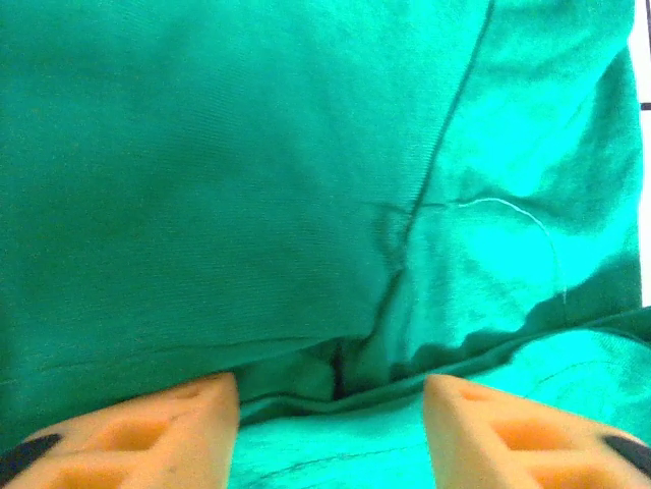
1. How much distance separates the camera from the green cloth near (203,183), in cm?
Around 9.5 centimetres
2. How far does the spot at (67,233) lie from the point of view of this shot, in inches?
Around 3.3 inches
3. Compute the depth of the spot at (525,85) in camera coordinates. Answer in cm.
Around 14.4 centimetres
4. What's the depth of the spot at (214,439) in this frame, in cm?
Around 7.7 centimetres
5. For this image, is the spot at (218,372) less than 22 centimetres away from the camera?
Yes
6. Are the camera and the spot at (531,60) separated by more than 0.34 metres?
No
